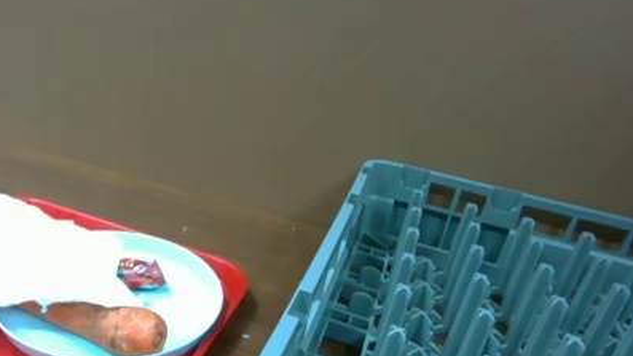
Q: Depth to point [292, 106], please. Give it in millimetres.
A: About 605 millimetres.
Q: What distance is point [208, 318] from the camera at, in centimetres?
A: About 40.0 centimetres.
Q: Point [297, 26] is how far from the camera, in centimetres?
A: About 57.7 centimetres.
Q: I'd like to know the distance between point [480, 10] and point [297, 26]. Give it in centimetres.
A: About 18.2 centimetres.
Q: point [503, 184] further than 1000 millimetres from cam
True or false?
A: False.
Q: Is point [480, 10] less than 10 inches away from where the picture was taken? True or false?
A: False.
